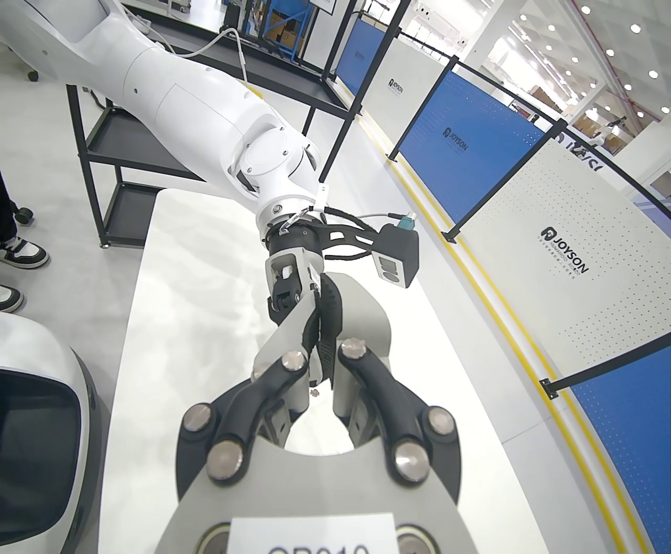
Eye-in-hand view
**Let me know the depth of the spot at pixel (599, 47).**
110.4 inches

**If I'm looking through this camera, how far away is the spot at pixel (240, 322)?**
14.7 inches

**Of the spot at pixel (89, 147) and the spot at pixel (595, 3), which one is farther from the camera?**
The spot at pixel (595, 3)

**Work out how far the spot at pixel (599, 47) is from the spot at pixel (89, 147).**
198.2 inches

